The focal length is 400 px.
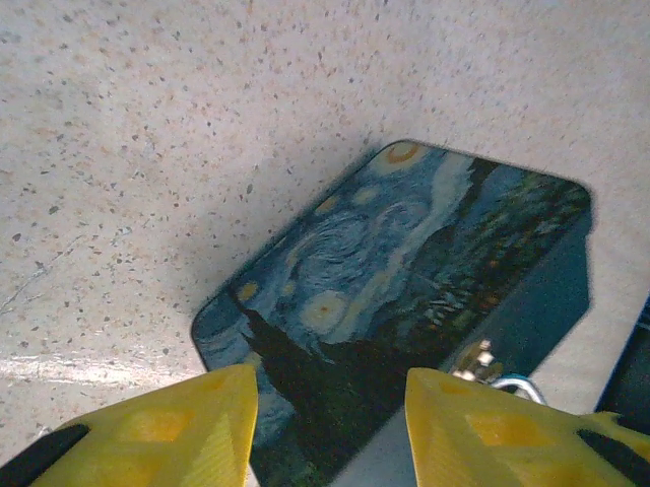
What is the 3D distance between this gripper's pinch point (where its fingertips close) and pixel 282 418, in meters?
0.07

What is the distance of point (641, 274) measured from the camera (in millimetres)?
593

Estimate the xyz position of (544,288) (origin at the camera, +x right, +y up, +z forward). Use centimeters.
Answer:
(9.1, -1.9, 16.3)

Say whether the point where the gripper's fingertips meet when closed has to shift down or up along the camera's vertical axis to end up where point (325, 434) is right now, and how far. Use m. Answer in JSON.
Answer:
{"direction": "down", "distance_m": 0.034}

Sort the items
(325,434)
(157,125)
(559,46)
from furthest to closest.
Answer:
(559,46) → (157,125) → (325,434)

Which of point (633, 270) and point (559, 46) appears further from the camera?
point (633, 270)

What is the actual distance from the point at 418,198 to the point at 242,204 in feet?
0.32

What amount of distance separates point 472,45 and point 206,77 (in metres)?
0.20

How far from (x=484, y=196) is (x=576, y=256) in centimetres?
4.6

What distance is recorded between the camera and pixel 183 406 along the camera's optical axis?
7.0cm

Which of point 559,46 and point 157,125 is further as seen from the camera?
point 559,46

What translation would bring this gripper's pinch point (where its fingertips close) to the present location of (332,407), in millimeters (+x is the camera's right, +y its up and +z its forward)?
(2, -27, 54)

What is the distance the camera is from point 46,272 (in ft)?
0.61

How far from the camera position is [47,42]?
6.37 inches

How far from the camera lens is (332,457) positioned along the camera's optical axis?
0.438 feet

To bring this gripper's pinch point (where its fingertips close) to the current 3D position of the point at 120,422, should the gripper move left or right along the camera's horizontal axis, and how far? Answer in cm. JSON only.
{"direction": "left", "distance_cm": 3.5}

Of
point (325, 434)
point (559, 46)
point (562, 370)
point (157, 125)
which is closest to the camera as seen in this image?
point (325, 434)

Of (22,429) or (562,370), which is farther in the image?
(562,370)

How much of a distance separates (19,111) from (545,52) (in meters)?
0.37

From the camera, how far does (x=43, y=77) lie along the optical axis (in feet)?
0.54

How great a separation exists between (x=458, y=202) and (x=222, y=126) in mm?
127

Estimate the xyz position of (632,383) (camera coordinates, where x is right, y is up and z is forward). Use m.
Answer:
(0.515, -0.235, 0.656)

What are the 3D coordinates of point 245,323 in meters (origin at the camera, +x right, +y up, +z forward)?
(-0.041, -0.041, 0.203)

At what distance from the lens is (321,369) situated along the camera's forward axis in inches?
6.33

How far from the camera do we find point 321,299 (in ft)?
0.62

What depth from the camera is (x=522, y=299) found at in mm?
154

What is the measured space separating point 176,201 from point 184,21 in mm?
87
